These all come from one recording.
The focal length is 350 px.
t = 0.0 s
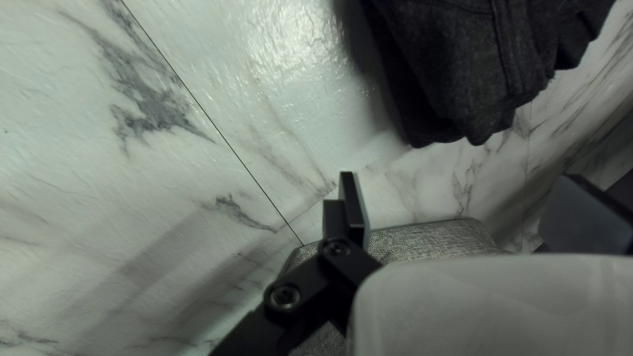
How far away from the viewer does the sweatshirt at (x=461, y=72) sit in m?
about 0.225 metres

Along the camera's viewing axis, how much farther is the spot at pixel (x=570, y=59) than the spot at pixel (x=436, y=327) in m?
about 0.253 metres

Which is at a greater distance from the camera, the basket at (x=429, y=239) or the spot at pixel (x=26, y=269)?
the basket at (x=429, y=239)

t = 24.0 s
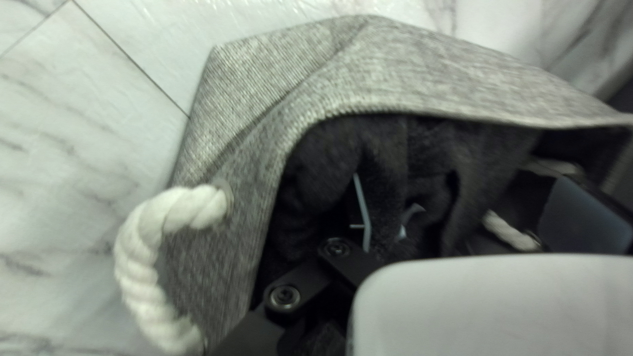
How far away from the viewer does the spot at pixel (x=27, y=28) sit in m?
about 0.151 metres

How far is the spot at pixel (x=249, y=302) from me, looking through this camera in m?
about 0.146 metres

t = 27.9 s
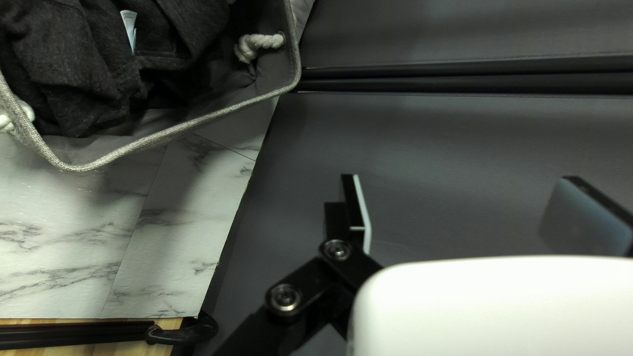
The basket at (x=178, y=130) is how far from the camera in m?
about 0.357 metres

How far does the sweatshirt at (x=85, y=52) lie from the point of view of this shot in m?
about 0.291 metres

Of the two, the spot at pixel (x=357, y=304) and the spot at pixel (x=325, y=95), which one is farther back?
the spot at pixel (x=325, y=95)

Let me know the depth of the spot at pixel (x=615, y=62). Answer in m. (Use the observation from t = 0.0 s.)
about 0.458 metres

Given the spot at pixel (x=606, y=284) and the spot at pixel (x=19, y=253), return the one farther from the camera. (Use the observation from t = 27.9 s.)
the spot at pixel (x=19, y=253)

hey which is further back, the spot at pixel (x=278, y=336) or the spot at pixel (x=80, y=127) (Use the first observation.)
the spot at pixel (x=80, y=127)

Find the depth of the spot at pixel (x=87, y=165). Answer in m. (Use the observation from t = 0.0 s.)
about 0.208 metres

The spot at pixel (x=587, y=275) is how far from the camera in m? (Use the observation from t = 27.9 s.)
about 0.073 metres

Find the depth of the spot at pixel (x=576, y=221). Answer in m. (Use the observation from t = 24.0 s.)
about 0.129 metres

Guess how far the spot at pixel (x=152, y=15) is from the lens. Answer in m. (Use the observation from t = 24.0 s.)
about 0.171 metres

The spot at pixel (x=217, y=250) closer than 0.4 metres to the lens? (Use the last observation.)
no

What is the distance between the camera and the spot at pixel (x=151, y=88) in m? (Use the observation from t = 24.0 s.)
about 0.188 metres

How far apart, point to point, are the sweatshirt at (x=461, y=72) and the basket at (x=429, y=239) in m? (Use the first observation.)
about 0.184 metres

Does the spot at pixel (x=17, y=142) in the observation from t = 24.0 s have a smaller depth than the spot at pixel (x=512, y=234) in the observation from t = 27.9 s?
yes

